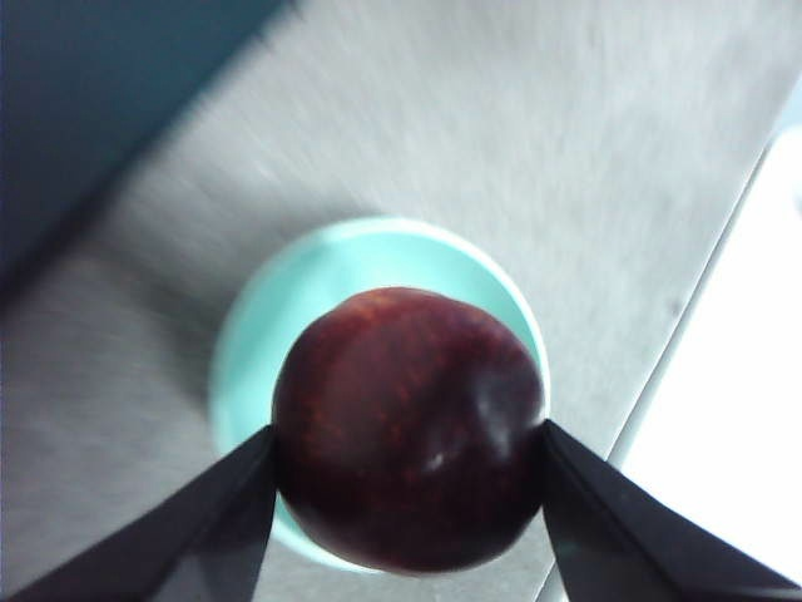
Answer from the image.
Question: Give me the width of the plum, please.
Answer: 2.0 in

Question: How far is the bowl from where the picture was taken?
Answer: 8.2 in

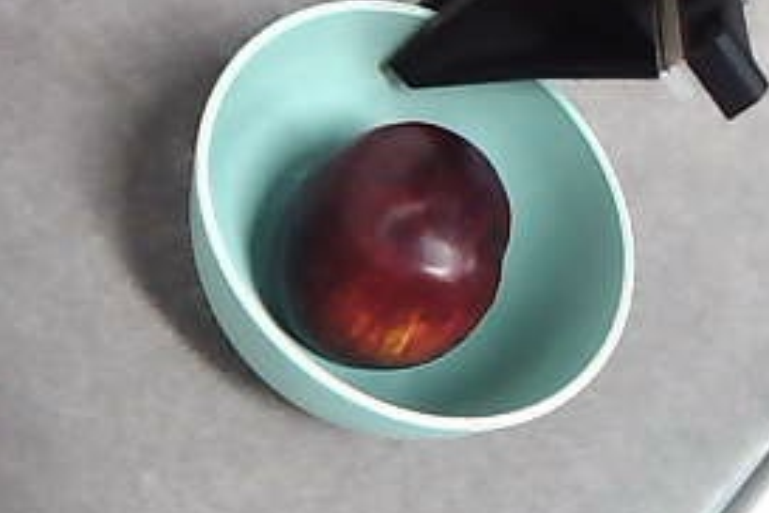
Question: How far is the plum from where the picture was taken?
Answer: 12.4 in

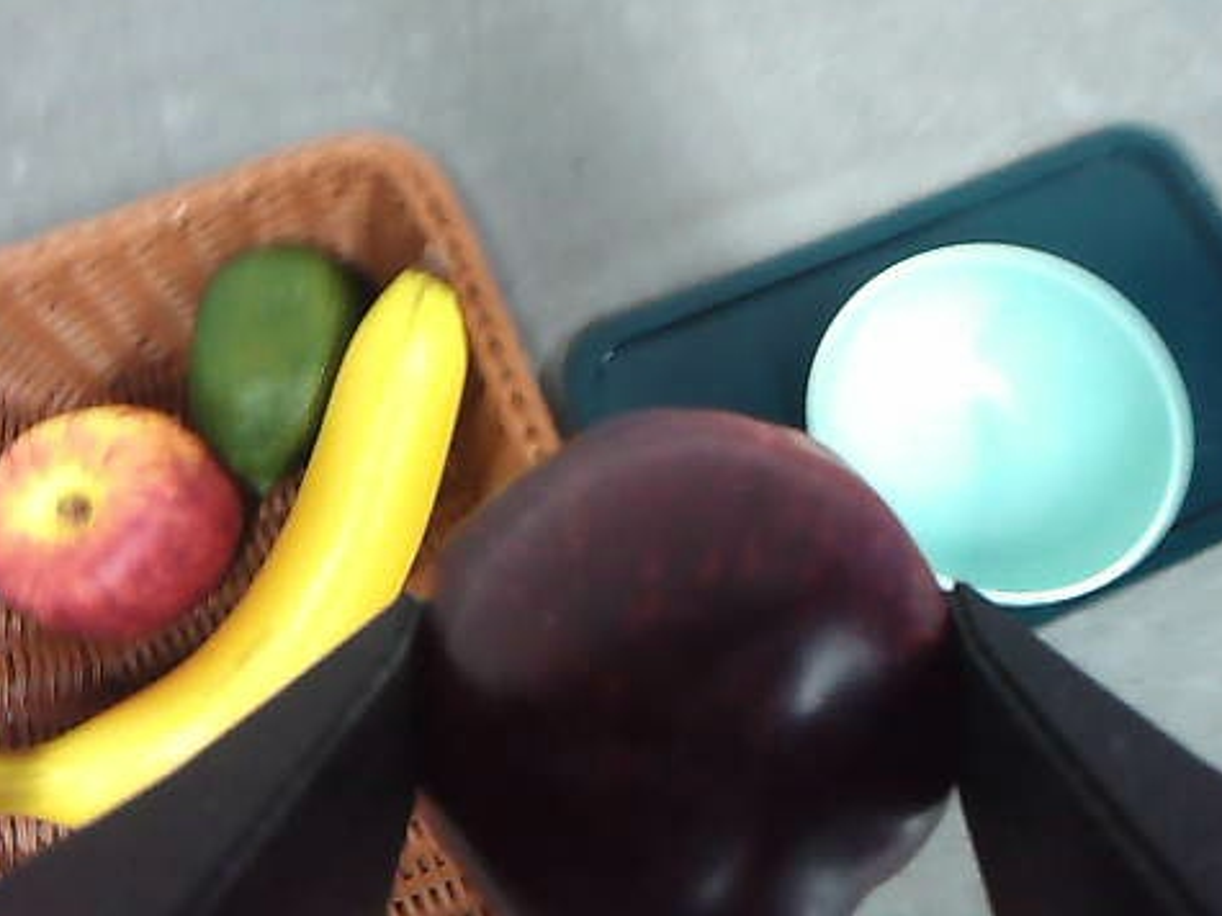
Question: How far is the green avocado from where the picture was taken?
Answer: 14.8 in

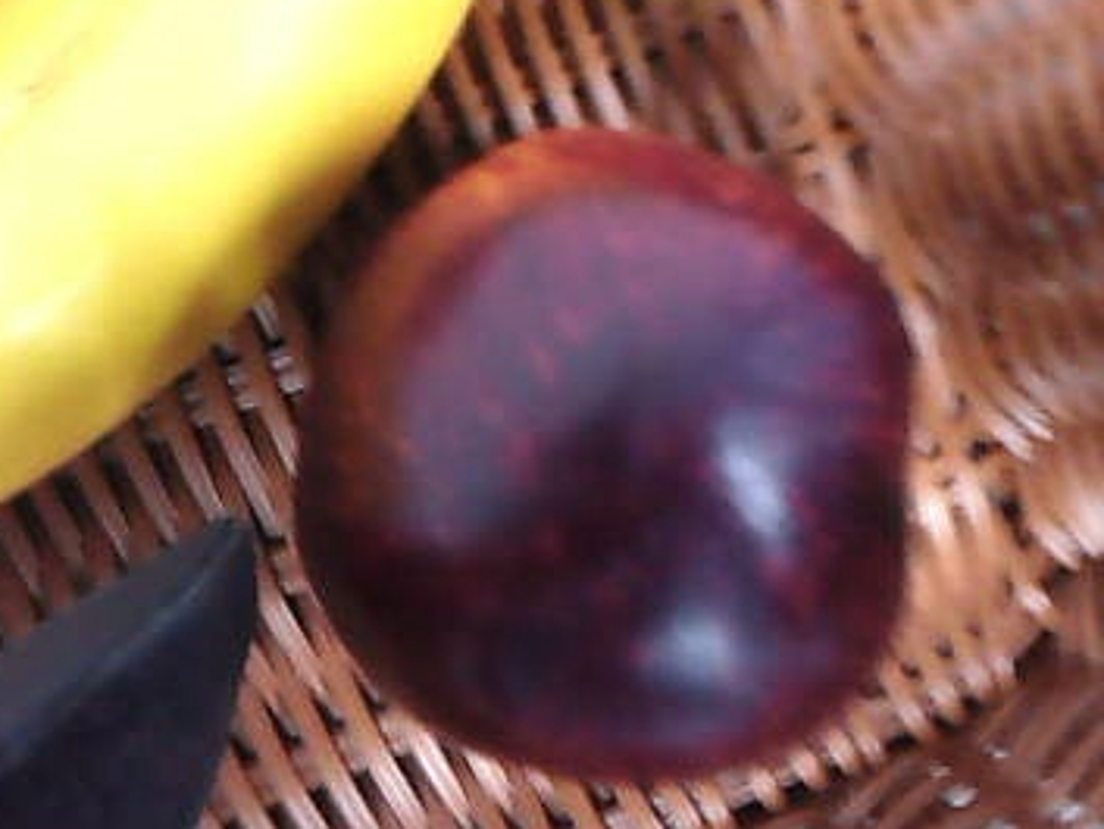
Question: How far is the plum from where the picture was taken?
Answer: 4.5 in

